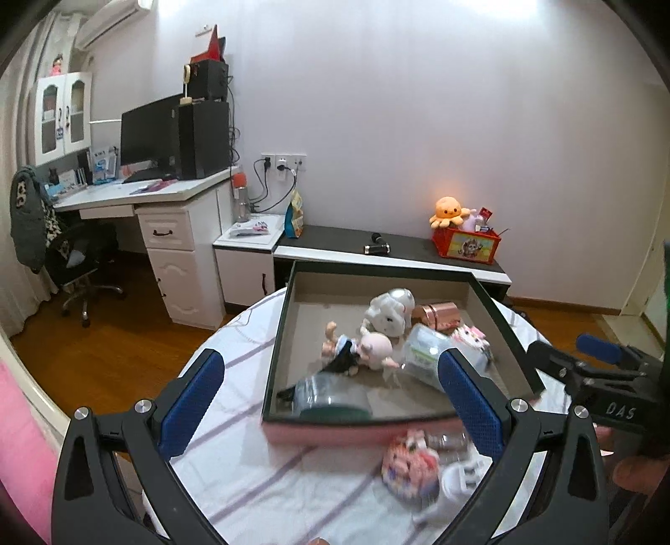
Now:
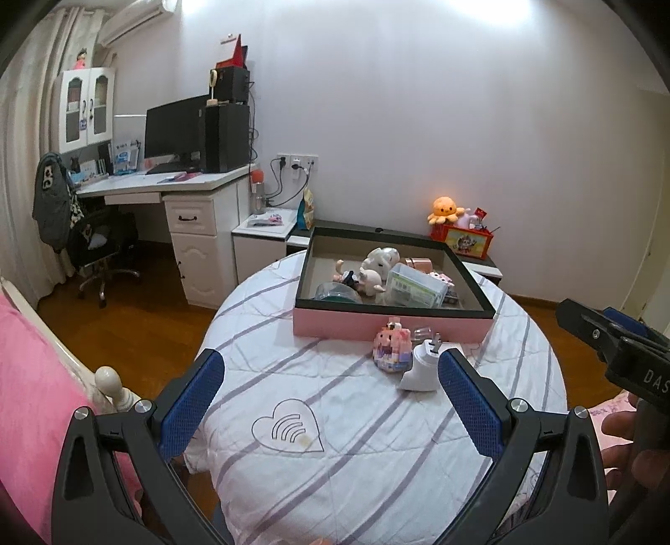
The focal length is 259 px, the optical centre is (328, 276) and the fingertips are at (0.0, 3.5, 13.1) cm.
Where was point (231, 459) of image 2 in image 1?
out of view
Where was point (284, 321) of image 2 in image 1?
[254, 421]
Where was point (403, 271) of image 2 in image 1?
[425, 340]
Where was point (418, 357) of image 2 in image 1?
[447, 491]
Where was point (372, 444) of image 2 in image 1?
out of view
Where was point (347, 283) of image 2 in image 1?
[343, 361]
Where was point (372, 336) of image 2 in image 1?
[381, 443]
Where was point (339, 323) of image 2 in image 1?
[333, 436]
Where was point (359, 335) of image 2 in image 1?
[361, 443]
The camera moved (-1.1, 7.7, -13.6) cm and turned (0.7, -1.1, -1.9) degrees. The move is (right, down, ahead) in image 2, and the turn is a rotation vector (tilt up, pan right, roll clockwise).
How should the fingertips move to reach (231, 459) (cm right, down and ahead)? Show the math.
In image 1: out of view, so can't triangulate
Depth by eye ≈ 18.2 cm
Right of the camera ≈ -9.0 cm
Down from the camera ≈ 17.0 cm
Offset = (right, down, depth) − fingertips = (-9.0, 17.0, 18.2) − (0.0, 3.5, 13.1) = (-9.0, 13.5, 5.1) cm
If I closed now, would that point be between the fingertips? no
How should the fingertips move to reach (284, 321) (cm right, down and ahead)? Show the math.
In image 1: (254, 421)
Lens distortion: too large to triangulate
Depth by eye ≈ 34.7 cm
Right of the camera ≈ -6.0 cm
Down from the camera ≈ 6.3 cm
Offset = (right, down, depth) − fingertips = (-6.0, 6.3, 34.7) − (0.0, 3.5, 13.1) = (-6.0, 2.8, 21.6) cm
If I closed now, would that point be between the fingertips? no
